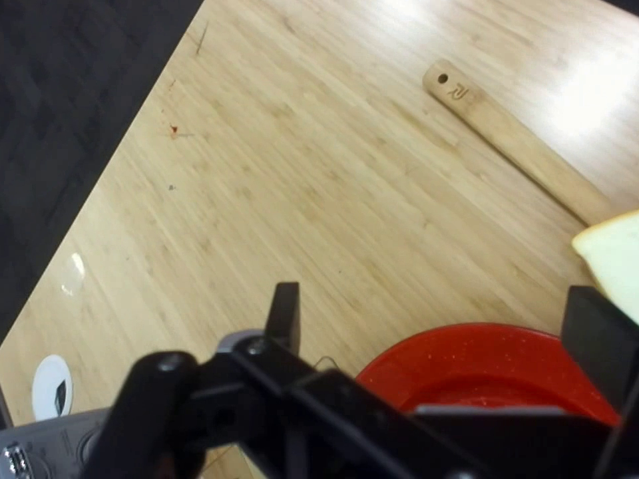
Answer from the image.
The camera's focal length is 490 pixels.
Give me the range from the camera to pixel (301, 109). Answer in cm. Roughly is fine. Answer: It's 45 cm away.
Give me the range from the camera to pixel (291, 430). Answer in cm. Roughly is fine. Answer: It's 10 cm away.
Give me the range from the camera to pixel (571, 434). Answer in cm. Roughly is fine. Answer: It's 9 cm away.
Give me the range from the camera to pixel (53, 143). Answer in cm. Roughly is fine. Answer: It's 238 cm away.
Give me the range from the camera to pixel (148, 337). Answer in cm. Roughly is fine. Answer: It's 53 cm away.
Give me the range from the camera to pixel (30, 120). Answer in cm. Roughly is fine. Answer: It's 256 cm away.
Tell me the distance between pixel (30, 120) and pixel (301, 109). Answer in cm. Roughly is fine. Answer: roughly 260 cm
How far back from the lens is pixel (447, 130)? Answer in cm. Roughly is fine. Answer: Somewhere near 36 cm.
